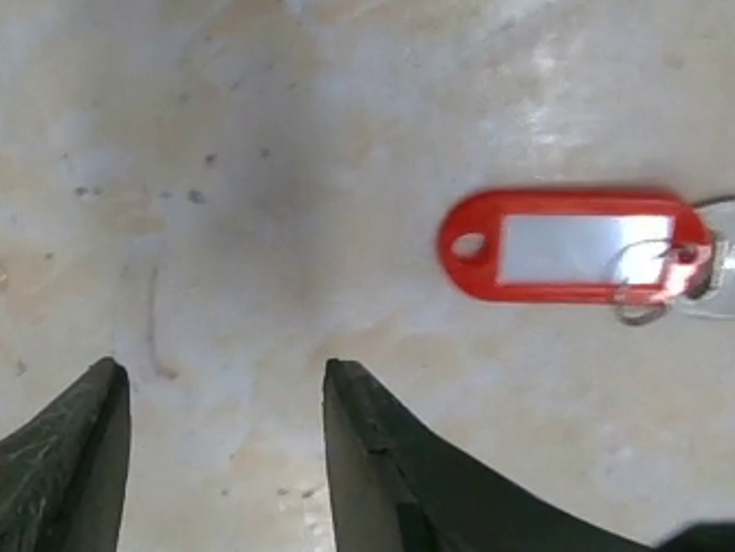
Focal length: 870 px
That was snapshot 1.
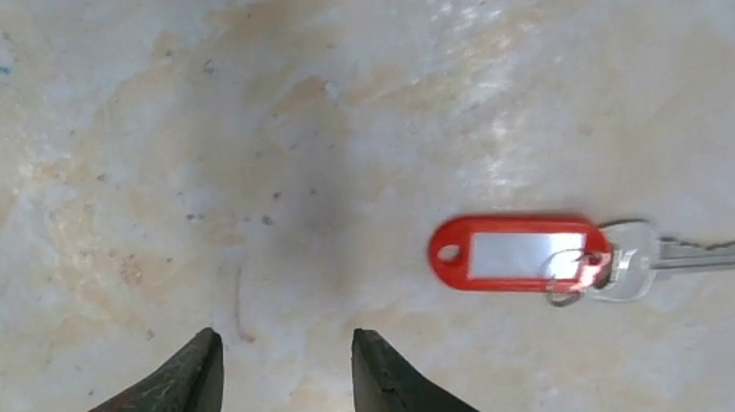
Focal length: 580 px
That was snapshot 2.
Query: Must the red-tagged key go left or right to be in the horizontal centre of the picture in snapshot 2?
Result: left
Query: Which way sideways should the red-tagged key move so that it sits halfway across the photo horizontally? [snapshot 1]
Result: left
